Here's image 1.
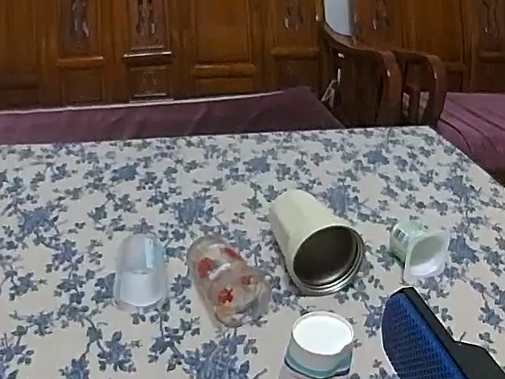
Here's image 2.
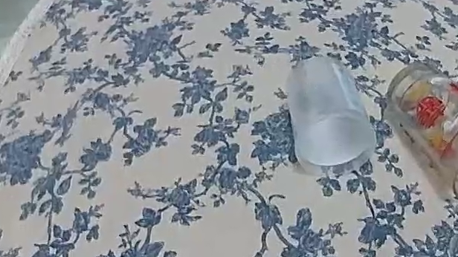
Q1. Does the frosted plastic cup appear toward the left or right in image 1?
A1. Left.

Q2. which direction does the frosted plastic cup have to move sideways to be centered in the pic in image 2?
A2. Left.

